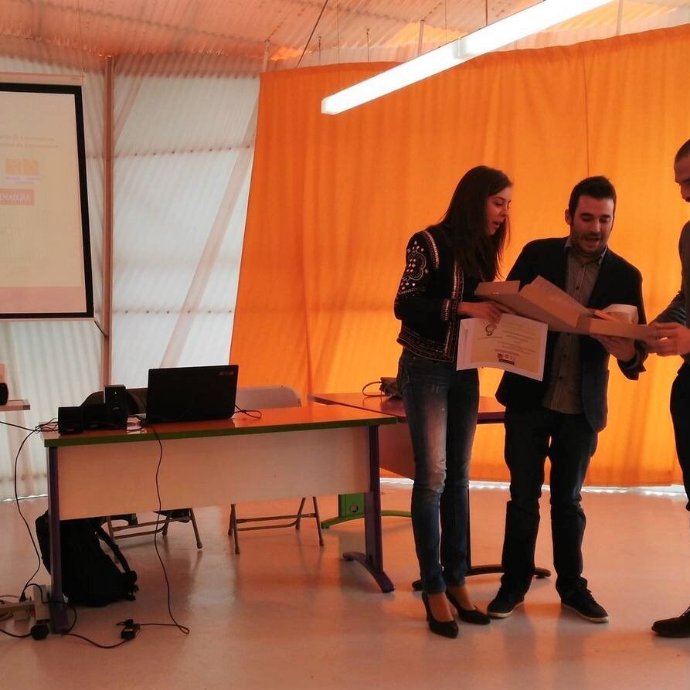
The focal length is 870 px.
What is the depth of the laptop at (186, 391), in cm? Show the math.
Edge pixels: (146, 397), (237, 392)
Real size ≈ 37.1 cm
Size in the image = √((237 − 146)² + (397 − 392)²) = 91 px
Depth = focal length × real size / size in the image = 870 × 37.1 / 91 = 354.7 cm
